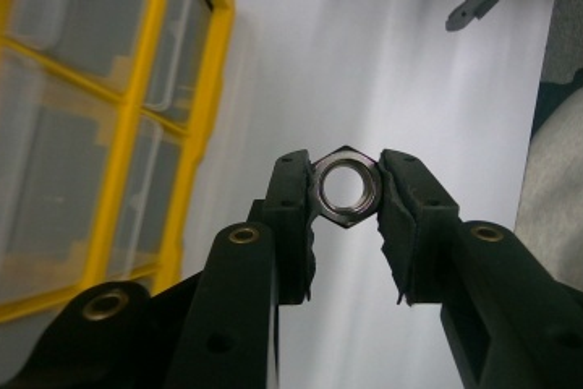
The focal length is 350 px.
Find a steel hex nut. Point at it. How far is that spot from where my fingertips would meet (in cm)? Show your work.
Where the fingertips would meet: pixel (353, 200), depth ≈ 11.2 cm
Steel hex nut: pixel (347, 216), depth ≈ 9.9 cm
Forward = object depth - fingertip depth = 9.9 - 11.2 = -1.3 cm
Right of the fingertips ≈ -0.3 cm
Down from the fingertips ≈ 0.4 cm
Distance = √(forward² + right² + down²) = √((-1.3)² + (-0.3)² + 0.4²) = 1.4 cm
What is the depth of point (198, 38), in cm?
30.4
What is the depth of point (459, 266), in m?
0.075
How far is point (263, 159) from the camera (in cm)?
33.9
